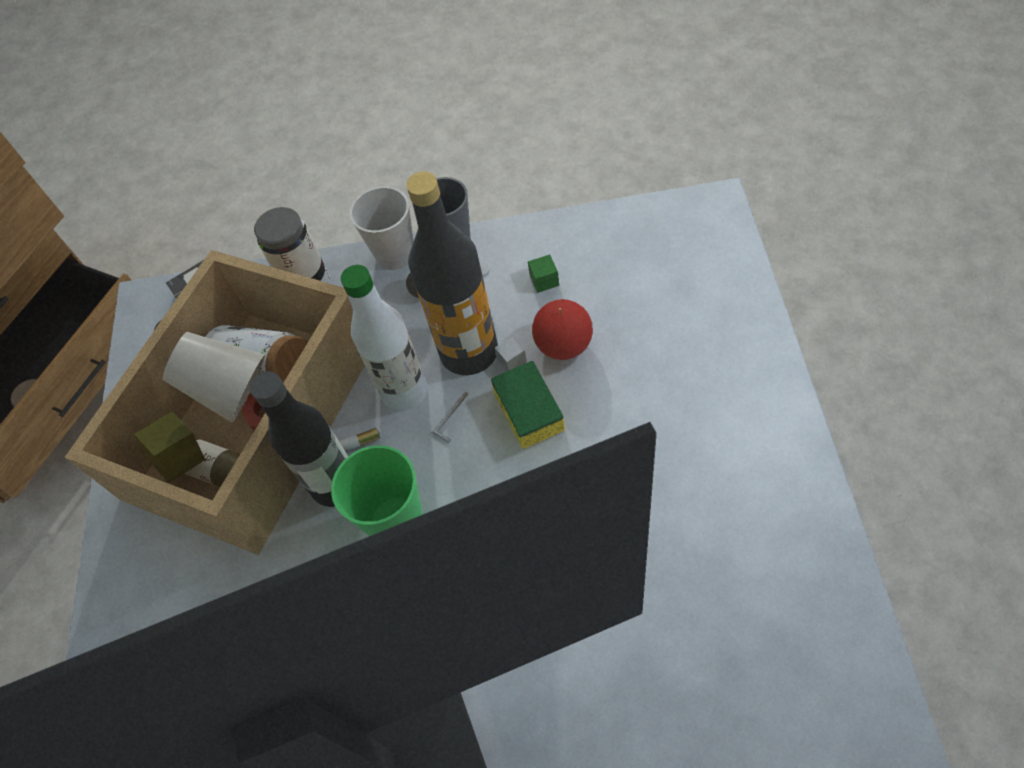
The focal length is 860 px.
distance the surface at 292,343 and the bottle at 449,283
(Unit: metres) 0.221 m
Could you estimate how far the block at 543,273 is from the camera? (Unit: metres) 1.101 m
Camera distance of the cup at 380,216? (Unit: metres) 1.159 m
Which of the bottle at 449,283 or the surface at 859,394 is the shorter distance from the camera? The bottle at 449,283
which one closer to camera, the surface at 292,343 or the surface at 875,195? The surface at 292,343
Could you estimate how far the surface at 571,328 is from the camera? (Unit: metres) 1.016 m
